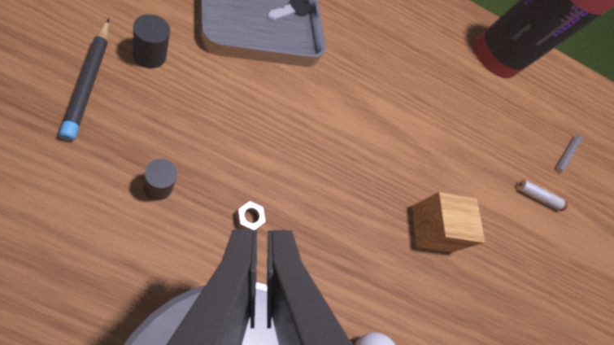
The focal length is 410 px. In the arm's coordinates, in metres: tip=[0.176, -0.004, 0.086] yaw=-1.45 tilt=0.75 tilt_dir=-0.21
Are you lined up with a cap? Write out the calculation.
Cap: pixel (150, 41)
Where the gripper would land if it went straight down: (223, 281)
Offset right in the image ≈ -0.064 m
Offset up in the image ≈ 0.145 m
Image right, in the arm's axes = (cos(yaw), sin(yaw)) = (cos(-1.45), sin(-1.45)) = (0.121, -0.993)
Image up, in the arm's axes = (-sin(yaw), cos(yaw)) = (0.993, 0.121)
Move = offset right · image right + offset up · image up = -0.064 · (0.121, -0.993) + 0.145 · (0.993, 0.121) = (0.136, 0.081) m
New position = tip + move = (0.176, -0.004) + (0.136, 0.081) = (0.312, 0.077) m
Distance to move = √(0.136² + 0.081²) = 0.158 m
Lined up (within 0.02 m)? 0.158 ≥ 0.02, so no
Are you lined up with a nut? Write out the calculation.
Nut: pixel (255, 211)
Where the gripper would land if it went straight down: (223, 281)
Offset right in the image ≈ 0.017 m
Offset up in the image ≈ 0.044 m
Image right, in the arm's axes = (cos(yaw), sin(yaw)) = (cos(-1.45), sin(-1.45)) = (0.121, -0.993)
Image up, in the arm's axes = (-sin(yaw), cos(yaw)) = (0.993, 0.121)
Move = offset right · image right + offset up · image up = 0.017 · (0.121, -0.993) + 0.044 · (0.993, 0.121) = (0.046, -0.012) m
New position = tip + move = (0.176, -0.004) + (0.046, -0.012) = (0.222, -0.016) m
Distance to move = √(0.046² + (-0.012)²) = 0.048 m
Lined up (within 0.02 m)? 0.048 ≥ 0.02, so no
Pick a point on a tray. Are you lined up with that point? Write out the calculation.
Tray: pixel (247, 20)
Where the gripper would land if it went straight down: (223, 281)
Offset right in the image ≈ 0.007 m
Offset up in the image ≈ 0.208 m
Image right, in the arm's axes = (cos(yaw), sin(yaw)) = (cos(-1.45), sin(-1.45)) = (0.121, -0.993)
Image up, in the arm's axes = (-sin(yaw), cos(yaw)) = (0.993, 0.121)
Move = offset right · image right + offset up · image up = 0.007 · (0.121, -0.993) + 0.208 · (0.993, 0.121) = (0.207, 0.018) m
New position = tip + move = (0.176, -0.004) + (0.207, 0.018) = (0.383, 0.014) m
Distance to move = √(0.207² + 0.018²) = 0.208 m
Lined up (within 0.02 m)? 0.208 ≥ 0.02, so no
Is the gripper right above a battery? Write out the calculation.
Battery: pixel (542, 195)
Where the gripper would land if it went straight down: (223, 281)
Offset right in the image ≈ 0.271 m
Offset up in the image ≈ 0.084 m
Image right, in the arm's axes = (cos(yaw), sin(yaw)) = (cos(-1.45), sin(-1.45)) = (0.121, -0.993)
Image up, in the arm's axes = (-sin(yaw), cos(yaw)) = (0.993, 0.121)
Move = offset right · image right + offset up · image up = 0.271 · (0.121, -0.993) + 0.084 · (0.993, 0.121) = (0.116, -0.259) m
New position = tip + move = (0.176, -0.004) + (0.116, -0.259) = (0.292, -0.263) m
Distance to move = √(0.116² + (-0.259)²) = 0.284 m
Lined up (within 0.02 m)? 0.284 ≥ 0.02, so no
